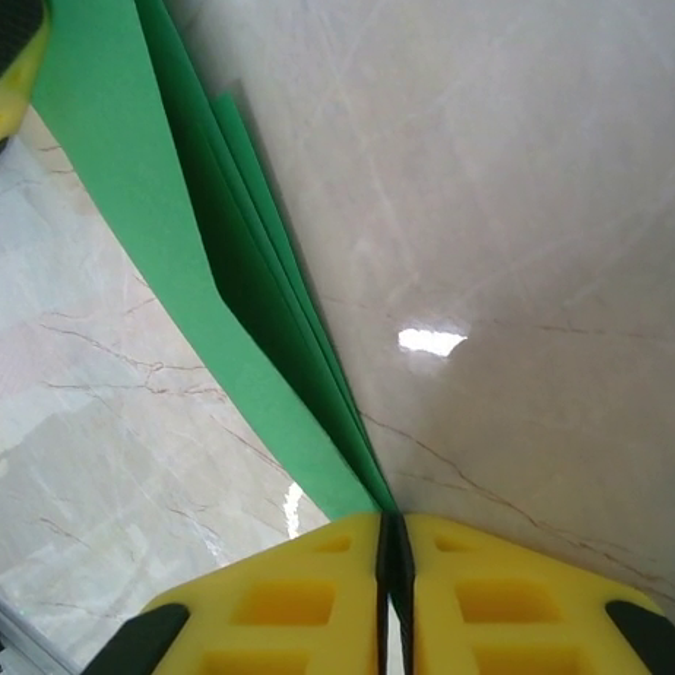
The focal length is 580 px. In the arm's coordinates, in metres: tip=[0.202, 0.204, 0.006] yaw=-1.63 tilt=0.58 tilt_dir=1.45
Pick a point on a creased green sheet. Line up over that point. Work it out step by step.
Creased green sheet: at (97, 98)
Where the gripper would land: (400, 538)
Gap right in the picture ~ -0.054 m
Gap up in the picture ~ 0.067 m
Picture right, in the arm's axes = (cos(yaw), sin(yaw)) = (cos(-1.63), sin(-1.63)) = (-0.059, -0.998)
Picture up, in the arm's axes = (-sin(yaw), cos(yaw)) = (0.998, -0.059)
Move = gap right * picture right + gap up * picture up = -0.054 * (-0.059, -0.998) + 0.067 * (0.998, -0.059) = (0.070, 0.050) m
New position = tip + move = (0.202, 0.204) + (0.070, 0.050) = (0.272, 0.254) m
Length of the move = sqrt(0.070**2 + 0.050**2) = 0.086 m
Lined up already (within 0.02 m)? 0.086 >= 0.02, so no
